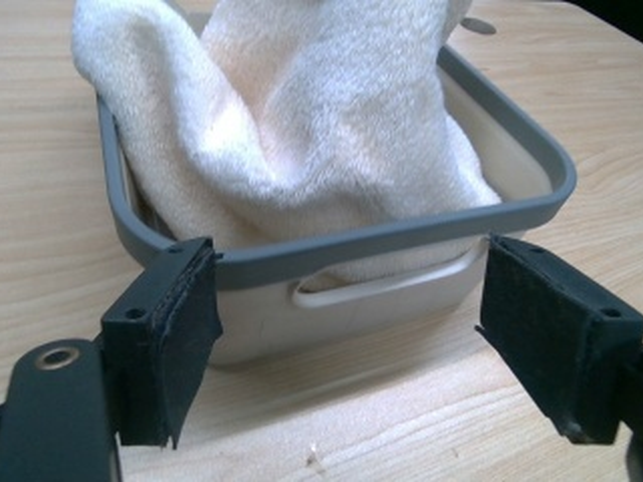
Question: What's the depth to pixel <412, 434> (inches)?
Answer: 7.7 inches

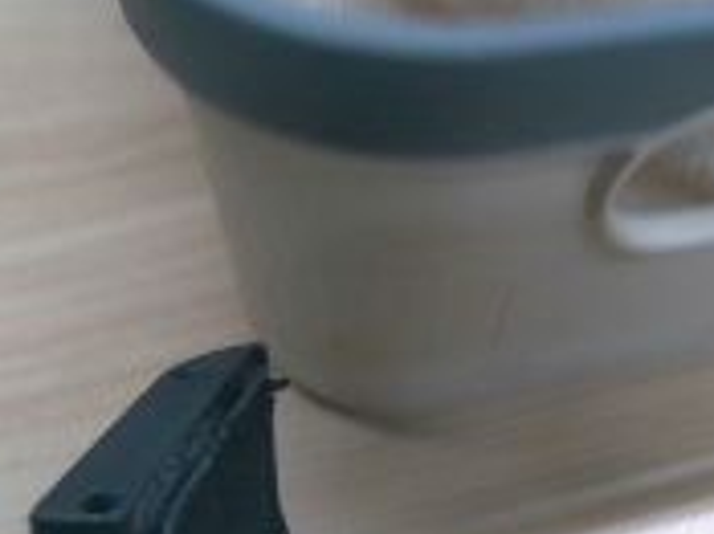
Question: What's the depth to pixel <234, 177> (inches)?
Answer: 4.8 inches

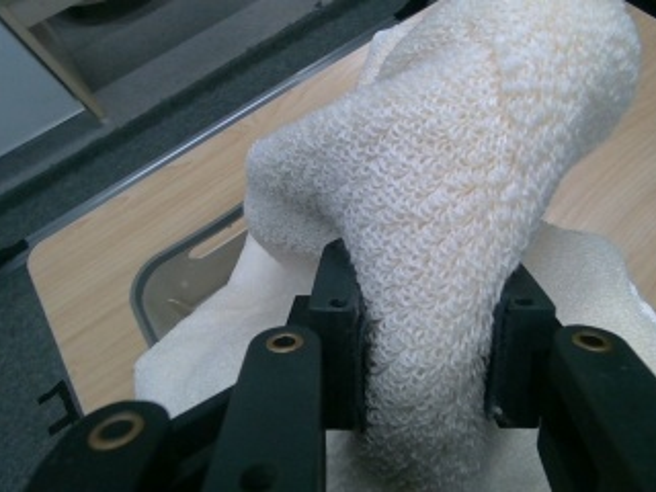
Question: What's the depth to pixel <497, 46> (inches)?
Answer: 3.4 inches

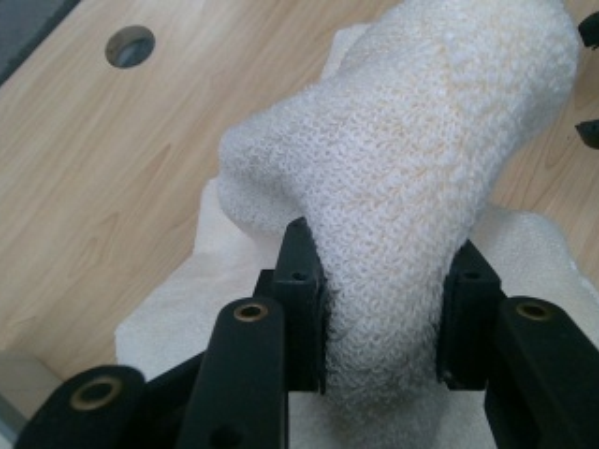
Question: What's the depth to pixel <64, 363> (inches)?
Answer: 12.3 inches

